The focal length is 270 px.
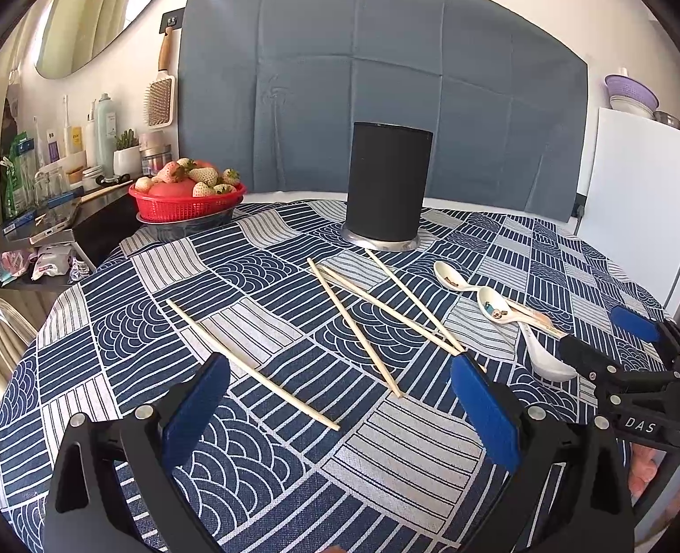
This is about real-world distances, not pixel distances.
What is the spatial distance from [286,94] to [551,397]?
0.633 m

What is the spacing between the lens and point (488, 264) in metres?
0.348

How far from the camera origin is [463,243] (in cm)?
40.8

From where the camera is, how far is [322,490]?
0.346 feet

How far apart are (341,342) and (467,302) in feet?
0.476

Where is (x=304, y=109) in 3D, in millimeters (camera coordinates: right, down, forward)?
(-74, -348, 490)

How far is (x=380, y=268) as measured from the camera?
1.021ft

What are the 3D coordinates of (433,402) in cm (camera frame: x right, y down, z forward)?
(6.1, 8.2, 15.8)

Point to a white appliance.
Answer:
[642,220]

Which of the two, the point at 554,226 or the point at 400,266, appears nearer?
the point at 400,266

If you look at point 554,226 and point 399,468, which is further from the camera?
point 554,226

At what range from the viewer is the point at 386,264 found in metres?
0.320

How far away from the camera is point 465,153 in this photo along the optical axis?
0.569m

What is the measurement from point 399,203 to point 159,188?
1.016ft

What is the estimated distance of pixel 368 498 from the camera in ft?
0.337

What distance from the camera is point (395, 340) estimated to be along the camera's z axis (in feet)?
0.687

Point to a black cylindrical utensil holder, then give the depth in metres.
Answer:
(387, 191), 0.323 metres

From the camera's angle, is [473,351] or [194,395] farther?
[473,351]

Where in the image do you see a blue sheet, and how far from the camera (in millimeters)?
(384,86), 477 millimeters

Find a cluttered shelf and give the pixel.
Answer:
(51, 202)

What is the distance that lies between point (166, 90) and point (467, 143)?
70.5 cm
